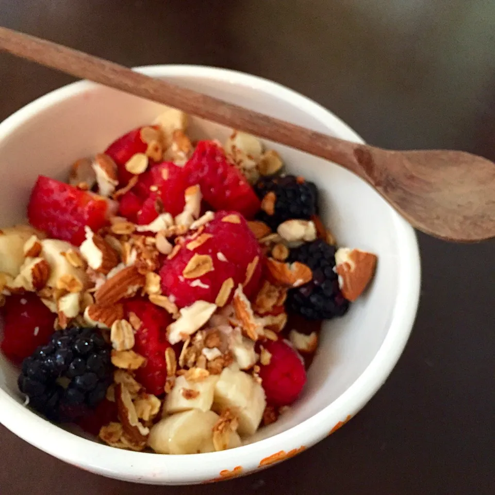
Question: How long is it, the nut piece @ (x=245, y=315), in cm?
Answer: That's around 1.3 centimeters.

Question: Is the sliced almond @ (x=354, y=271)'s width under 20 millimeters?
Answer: yes

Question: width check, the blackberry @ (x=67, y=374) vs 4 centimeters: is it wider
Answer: no

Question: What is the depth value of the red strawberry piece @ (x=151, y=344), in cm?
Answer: That's 18.4 centimeters.

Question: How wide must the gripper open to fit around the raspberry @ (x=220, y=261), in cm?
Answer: I'd say 1.9 centimeters.

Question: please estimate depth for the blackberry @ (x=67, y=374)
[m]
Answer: Its depth is about 0.171 meters.

